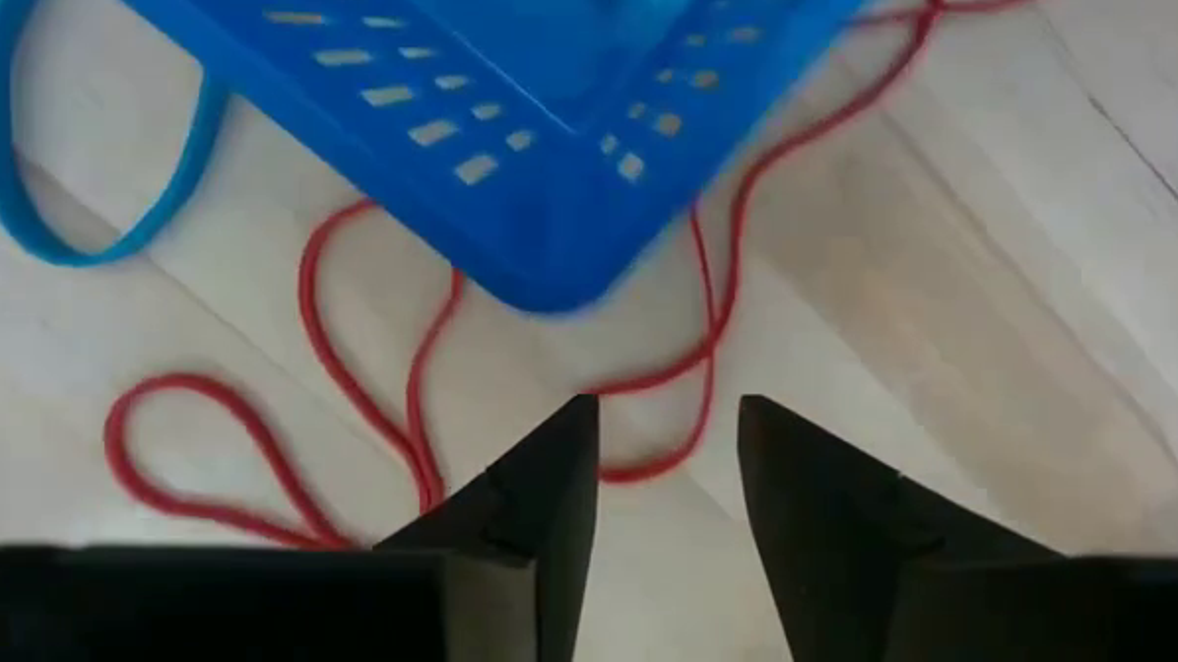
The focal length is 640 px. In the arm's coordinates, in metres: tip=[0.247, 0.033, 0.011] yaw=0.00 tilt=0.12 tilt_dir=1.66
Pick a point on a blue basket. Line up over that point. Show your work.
Blue basket: pixel (530, 99)
Going straight down, the gripper lands at: (661, 368)
Offset right in the picture ≈ -0.025 m
Offset up in the picture ≈ 0.054 m
Picture right, in the arm's axes = (cos(yaw), sin(yaw)) = (cos(0.00), sin(0.00)) = (1.000, 0.000)
Picture up, in the arm's axes = (-sin(yaw), cos(yaw)) = (0.000, 1.000)
Move = offset right * picture right + offset up * picture up = -0.025 * (1.000, 0.000) + 0.054 * (0.000, 1.000) = (-0.025, 0.054) m
New position = tip + move = (0.247, 0.033) + (-0.025, 0.054) = (0.222, 0.087) m
Distance to move = sqrt((-0.025)^2 + 0.054^2) = 0.060 m
Lined up before the move (within 0.02 m)? 0.060 >= 0.02, so no
